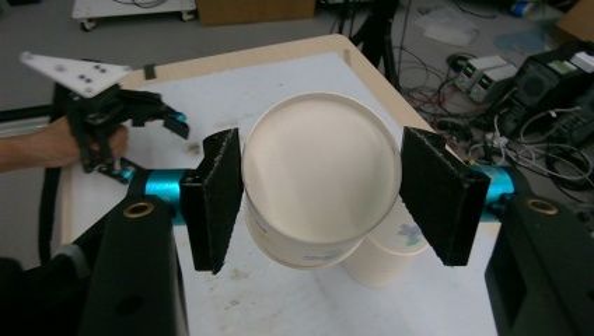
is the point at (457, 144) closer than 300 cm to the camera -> yep
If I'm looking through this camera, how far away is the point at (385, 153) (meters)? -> ~0.112 m
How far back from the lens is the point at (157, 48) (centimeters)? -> ~162.7 cm
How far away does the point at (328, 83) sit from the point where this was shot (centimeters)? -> ~58.9 cm
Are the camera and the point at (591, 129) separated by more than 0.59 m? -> yep
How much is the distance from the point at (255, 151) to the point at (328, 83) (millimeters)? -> ~510 mm
